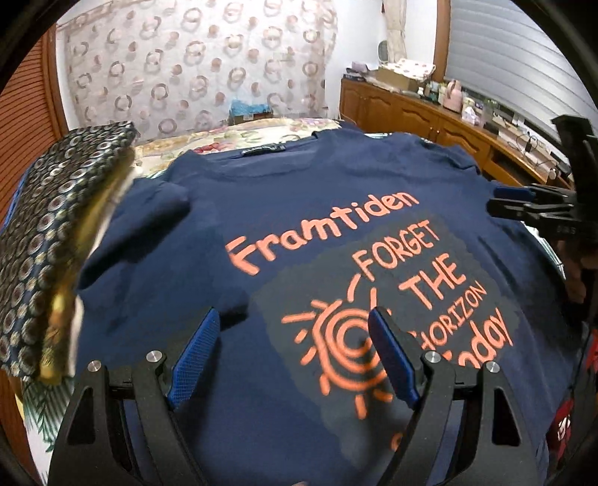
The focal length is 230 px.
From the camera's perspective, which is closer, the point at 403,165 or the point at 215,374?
the point at 215,374

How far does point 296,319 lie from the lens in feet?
0.474

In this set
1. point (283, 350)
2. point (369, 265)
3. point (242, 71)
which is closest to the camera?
point (283, 350)

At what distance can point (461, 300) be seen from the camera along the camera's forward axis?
0.150m

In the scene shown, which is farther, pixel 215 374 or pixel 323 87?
pixel 323 87

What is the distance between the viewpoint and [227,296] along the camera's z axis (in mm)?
151

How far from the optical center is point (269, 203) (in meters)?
0.222

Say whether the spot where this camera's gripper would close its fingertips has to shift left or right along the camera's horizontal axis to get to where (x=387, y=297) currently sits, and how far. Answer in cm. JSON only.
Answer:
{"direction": "right", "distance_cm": 6.7}

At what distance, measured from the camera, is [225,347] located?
13.0 cm

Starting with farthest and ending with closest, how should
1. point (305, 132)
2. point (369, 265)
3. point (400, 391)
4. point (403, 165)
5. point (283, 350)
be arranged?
point (305, 132)
point (403, 165)
point (369, 265)
point (283, 350)
point (400, 391)

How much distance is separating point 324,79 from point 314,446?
2.329m

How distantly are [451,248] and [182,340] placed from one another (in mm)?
228

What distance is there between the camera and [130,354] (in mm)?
111

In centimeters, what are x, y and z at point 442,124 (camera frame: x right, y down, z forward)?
(92.5, -78.8, 105.3)

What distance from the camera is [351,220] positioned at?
20.8 cm

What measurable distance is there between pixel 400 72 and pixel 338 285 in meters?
1.946

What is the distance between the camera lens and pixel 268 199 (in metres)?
0.227

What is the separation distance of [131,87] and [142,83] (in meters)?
0.099

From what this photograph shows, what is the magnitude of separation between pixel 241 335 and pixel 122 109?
2.110m

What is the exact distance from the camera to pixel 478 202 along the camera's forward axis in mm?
238

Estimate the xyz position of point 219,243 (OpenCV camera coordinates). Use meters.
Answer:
(-0.061, -0.007, 0.184)

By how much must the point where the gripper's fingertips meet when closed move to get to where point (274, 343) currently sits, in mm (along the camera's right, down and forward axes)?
(-11, 21, 3)

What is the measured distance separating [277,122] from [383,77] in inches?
40.94

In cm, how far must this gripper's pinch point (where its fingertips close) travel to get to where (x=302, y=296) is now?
2.7

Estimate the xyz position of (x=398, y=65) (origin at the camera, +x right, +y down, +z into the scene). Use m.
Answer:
(0.870, -1.550, 1.305)

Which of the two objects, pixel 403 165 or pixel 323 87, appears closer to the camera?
pixel 403 165

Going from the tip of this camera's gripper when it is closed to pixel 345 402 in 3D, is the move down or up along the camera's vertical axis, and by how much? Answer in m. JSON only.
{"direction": "down", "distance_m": 0.051}
